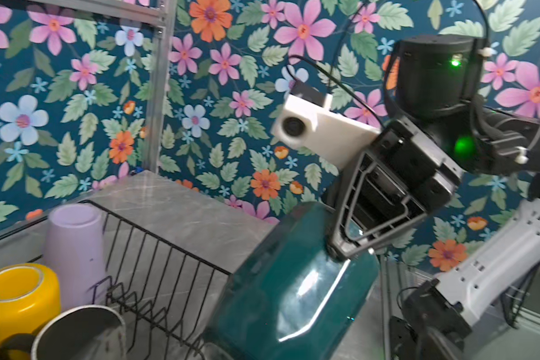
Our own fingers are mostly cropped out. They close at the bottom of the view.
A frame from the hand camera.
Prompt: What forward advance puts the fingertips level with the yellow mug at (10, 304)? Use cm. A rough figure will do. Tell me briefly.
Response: Looks like 16 centimetres.

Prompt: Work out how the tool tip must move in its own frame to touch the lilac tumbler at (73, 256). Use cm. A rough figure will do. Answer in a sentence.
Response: The gripper should go 25 centimetres left, 18 centimetres down and 25 centimetres forward.

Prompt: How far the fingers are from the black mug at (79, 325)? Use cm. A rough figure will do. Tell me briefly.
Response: Estimated at 31 centimetres.

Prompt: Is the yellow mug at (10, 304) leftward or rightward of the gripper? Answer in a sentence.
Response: The answer is left.

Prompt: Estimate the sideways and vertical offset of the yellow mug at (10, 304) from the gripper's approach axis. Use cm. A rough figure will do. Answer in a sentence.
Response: The in-plane displacement from the gripper axis to the yellow mug at (10, 304) amounts to 27 centimetres left and 16 centimetres down.

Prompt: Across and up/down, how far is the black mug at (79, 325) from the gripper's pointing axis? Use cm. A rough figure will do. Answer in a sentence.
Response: In the end effector's frame, pointing the fingers straight at the black mug at (79, 325) calls for a shift of 20 centimetres left and 18 centimetres down.

